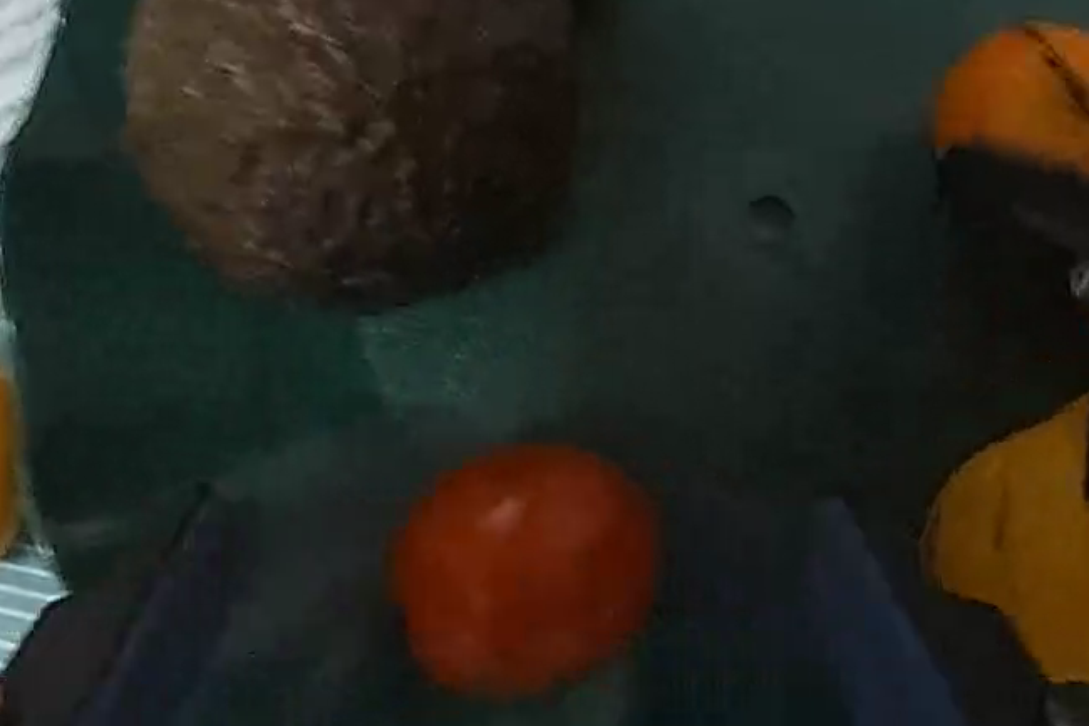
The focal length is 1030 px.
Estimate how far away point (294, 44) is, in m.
0.113
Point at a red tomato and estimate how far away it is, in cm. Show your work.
Location: (525, 565)
Edges: (389, 571), (655, 571)
Span in the image = 655 - 389 = 266 px
Actual span: about 3.4 cm
Distance = focal length * actual span / span in the image = 1030 * 3.4 / 266 = 13.2 cm
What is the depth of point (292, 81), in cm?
11.2
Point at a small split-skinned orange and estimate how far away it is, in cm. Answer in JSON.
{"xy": [1051, 93], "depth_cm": 14.0}
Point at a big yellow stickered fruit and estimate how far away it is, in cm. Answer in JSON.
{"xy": [1037, 579], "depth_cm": 11.2}
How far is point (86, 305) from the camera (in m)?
0.137
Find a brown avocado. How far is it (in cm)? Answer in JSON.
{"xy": [347, 84], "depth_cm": 11.3}
